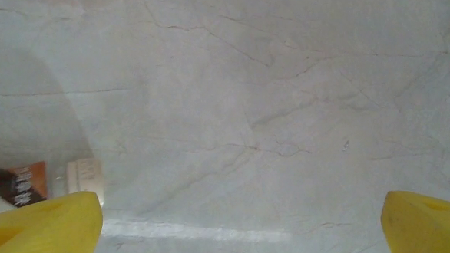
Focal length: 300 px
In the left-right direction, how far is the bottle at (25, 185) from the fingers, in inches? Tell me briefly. The lateral offset of the bottle at (25, 185) from the gripper fingertips is 4.5in left.
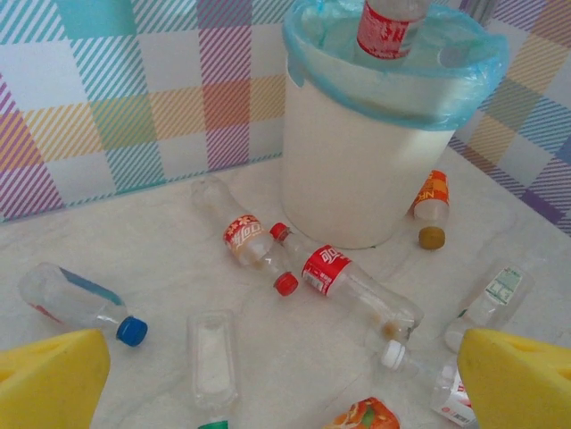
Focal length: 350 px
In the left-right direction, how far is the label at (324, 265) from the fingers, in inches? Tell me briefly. The lateral offset of the label at (324, 265) from the gripper fingertips is 2.4in right.
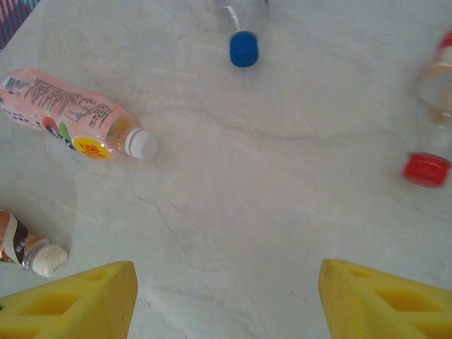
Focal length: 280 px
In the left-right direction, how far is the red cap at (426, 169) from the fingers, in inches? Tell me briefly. The lateral offset of the red cap at (426, 169) from the gripper fingertips is 6.2in right.
